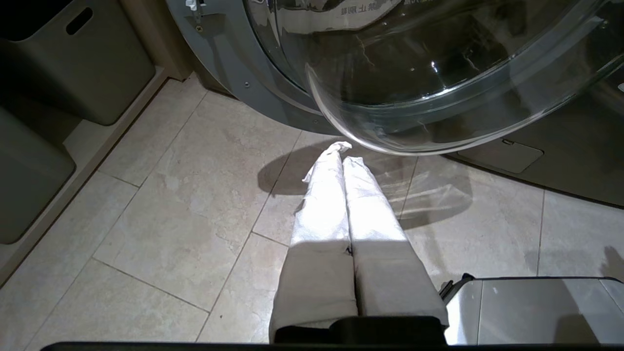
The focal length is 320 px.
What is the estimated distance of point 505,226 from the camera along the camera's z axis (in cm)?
78.8

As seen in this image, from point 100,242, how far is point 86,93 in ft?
1.346

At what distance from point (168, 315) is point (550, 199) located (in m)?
1.004

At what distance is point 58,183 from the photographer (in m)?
0.874

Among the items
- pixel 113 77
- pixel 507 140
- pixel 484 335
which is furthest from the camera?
pixel 113 77

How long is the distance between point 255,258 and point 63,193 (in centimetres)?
59.6

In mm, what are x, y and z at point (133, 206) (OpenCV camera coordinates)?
(-507, 75, 874)

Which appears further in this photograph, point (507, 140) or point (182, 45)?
point (182, 45)

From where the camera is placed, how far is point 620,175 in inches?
27.41

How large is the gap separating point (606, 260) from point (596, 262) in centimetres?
2.5

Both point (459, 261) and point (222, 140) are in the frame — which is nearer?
point (459, 261)

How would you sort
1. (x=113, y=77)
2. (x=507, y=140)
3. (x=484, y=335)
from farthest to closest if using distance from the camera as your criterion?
(x=113, y=77)
(x=507, y=140)
(x=484, y=335)

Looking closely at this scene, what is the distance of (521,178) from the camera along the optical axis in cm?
82.5

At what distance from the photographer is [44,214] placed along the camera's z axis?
849 mm

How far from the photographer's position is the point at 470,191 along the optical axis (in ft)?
2.736

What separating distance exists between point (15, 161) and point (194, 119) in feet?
1.481

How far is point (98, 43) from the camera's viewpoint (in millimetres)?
829

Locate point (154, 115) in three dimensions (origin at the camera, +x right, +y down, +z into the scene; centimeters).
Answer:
(-52.1, -21.1, 101.7)

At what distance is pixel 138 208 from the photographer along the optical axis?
2.855 ft

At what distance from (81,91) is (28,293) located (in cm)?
53.7

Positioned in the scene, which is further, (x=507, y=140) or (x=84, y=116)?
(x=84, y=116)

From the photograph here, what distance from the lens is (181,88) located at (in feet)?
3.496

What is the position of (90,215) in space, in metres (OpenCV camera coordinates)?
(-0.639, 0.102, 0.886)
